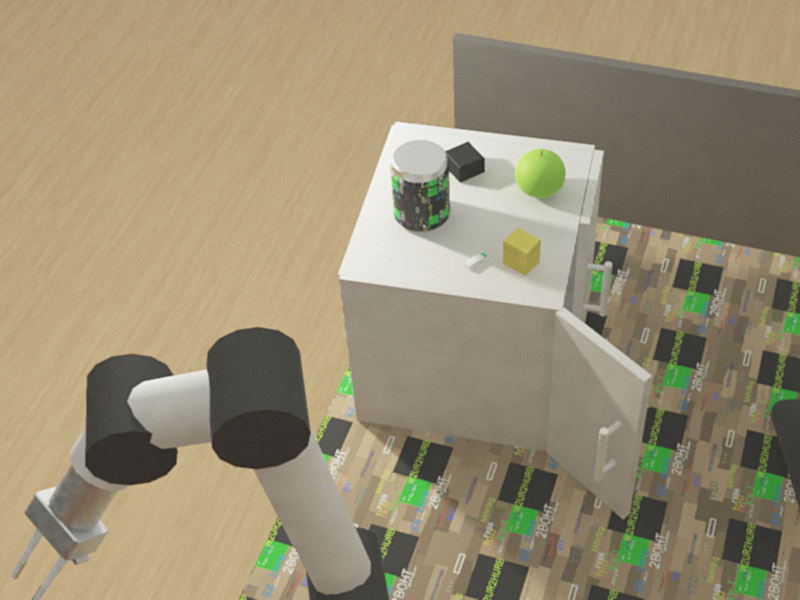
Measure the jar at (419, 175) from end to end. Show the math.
Physical span ~ 12.6 cm
Opposite edges: (419, 139), (421, 231)
Span in the image = sqrt((421 - 419)**2 + (231 - 139)**2) = 92 px
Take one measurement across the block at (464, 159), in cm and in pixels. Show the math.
Physical span ~ 5.0 cm
Opposite edges: (459, 145), (472, 176)
Span in the image = sqrt((472 - 459)**2 + (176 - 145)**2) = 34 px
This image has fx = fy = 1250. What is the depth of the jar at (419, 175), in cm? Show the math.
Distance from the camera = focal length * physical span / span in the image = 1250 * 12.6 / 92 = 171.2 cm
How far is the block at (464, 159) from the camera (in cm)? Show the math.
Distance from the camera = focal length * physical span / span in the image = 1250 * 5.0 / 34 = 183.8 cm
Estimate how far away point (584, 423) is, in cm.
171.7
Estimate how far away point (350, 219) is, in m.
3.38
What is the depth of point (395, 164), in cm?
166.6
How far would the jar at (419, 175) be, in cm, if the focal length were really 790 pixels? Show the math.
Distance from the camera = focal length * physical span / span in the image = 790 * 12.6 / 92 = 108.2 cm
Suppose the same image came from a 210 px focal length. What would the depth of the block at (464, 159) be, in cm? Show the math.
Distance from the camera = focal length * physical span / span in the image = 210 * 5.0 / 34 = 30.9 cm
